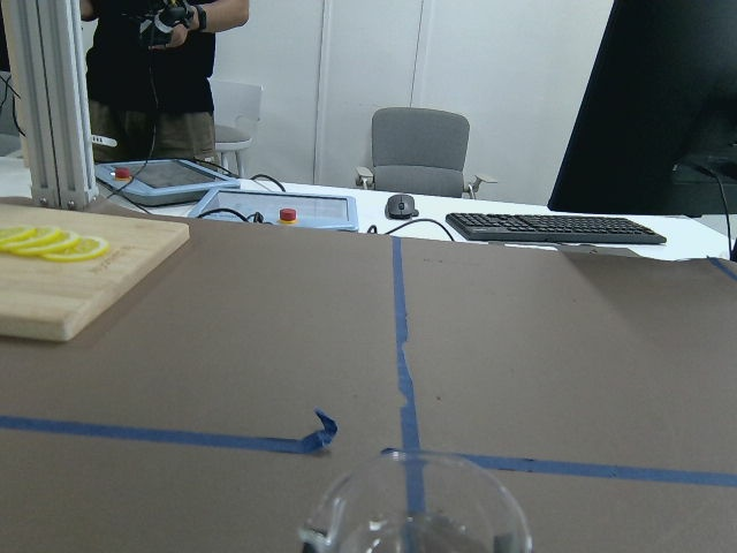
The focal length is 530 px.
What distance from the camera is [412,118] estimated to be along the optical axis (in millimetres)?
2302

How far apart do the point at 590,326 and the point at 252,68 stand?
2.239 meters

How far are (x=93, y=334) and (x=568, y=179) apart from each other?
0.585 metres

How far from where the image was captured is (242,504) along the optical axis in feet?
0.839

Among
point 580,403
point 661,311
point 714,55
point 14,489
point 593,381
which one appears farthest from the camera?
point 714,55

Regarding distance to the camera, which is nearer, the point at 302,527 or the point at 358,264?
the point at 302,527

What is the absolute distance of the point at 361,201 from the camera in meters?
1.233

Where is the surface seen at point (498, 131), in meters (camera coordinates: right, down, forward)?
(0.599, -0.668, 2.493)

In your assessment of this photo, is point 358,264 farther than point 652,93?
No

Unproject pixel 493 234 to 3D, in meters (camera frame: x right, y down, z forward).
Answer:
(0.239, -0.078, 1.031)

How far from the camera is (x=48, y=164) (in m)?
0.610

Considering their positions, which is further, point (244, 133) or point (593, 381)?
point (244, 133)

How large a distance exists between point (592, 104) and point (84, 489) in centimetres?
65.8

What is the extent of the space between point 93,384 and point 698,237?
4.057ft

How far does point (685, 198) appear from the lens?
0.770 meters

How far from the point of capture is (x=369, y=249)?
62.0 cm

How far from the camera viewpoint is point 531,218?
45.15 inches

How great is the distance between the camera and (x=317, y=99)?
2.417m

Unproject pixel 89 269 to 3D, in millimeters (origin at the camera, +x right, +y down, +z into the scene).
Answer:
(-238, -5, 451)

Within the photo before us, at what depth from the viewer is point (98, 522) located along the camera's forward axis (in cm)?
23.9

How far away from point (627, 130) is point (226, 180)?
800mm

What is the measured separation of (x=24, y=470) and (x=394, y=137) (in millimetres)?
2188

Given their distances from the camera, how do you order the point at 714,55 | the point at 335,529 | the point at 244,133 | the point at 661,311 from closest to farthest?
the point at 335,529, the point at 661,311, the point at 714,55, the point at 244,133
